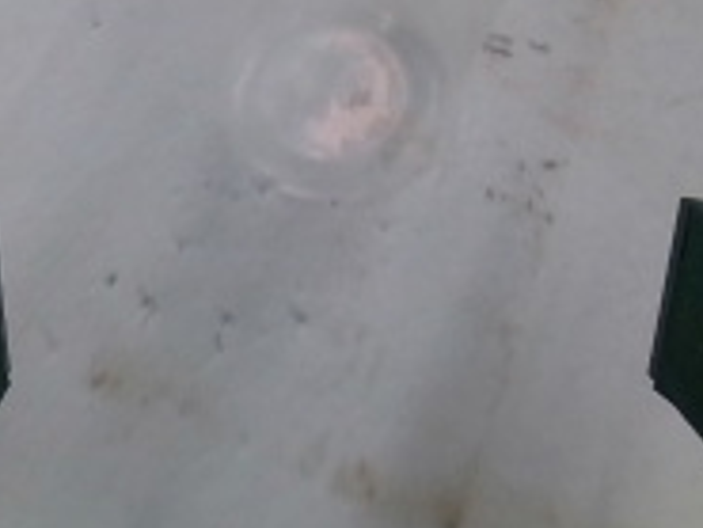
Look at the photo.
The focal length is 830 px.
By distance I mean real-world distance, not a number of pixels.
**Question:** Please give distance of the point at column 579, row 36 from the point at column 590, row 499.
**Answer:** Going straight from the point at column 579, row 36 to the point at column 590, row 499 covers 3.8 in.

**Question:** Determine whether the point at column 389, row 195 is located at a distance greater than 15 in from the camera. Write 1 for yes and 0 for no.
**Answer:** 0

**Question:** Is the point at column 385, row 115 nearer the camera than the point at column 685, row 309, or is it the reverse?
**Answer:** The nearer to the camera, of the point at column 385, row 115 and the point at column 685, row 309, is the point at column 685, row 309.

